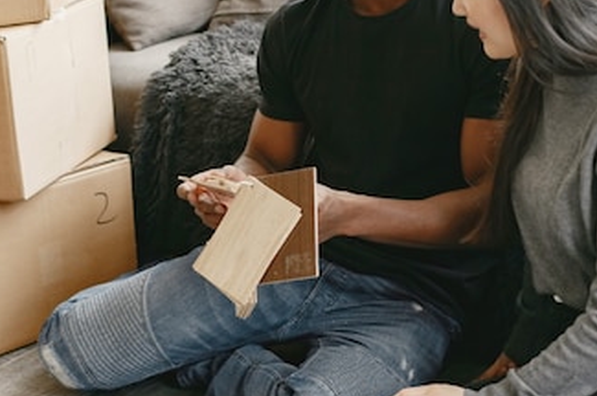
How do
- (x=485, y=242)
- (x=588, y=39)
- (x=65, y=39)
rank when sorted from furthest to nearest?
(x=65, y=39)
(x=485, y=242)
(x=588, y=39)

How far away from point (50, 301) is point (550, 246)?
102 centimetres

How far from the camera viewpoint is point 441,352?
202 centimetres

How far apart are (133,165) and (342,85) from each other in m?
0.69

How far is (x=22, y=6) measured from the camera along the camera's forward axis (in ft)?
7.17

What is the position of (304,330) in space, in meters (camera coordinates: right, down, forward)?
(0.01, 0.20, 2.08)

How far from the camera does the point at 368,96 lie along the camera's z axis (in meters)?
2.00

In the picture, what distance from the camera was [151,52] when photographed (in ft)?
9.20

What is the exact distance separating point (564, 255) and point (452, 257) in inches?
13.9

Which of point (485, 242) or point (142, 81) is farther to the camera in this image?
point (142, 81)

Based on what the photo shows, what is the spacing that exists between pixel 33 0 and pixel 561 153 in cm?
94

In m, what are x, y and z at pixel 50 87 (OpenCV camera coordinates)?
(-0.41, -0.18, 2.28)

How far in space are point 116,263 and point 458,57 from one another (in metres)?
0.86

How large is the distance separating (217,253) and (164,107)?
766mm

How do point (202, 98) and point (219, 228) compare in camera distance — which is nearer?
point (219, 228)

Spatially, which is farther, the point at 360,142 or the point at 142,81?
the point at 142,81

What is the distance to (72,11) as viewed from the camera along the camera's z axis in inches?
91.7

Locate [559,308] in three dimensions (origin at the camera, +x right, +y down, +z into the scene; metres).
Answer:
(0.33, 0.14, 1.73)

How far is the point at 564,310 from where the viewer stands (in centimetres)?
172

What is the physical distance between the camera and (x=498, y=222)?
1.83 meters

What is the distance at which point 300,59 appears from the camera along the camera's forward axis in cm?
207

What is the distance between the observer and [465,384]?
2088 mm

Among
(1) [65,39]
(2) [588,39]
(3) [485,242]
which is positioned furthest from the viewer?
(1) [65,39]
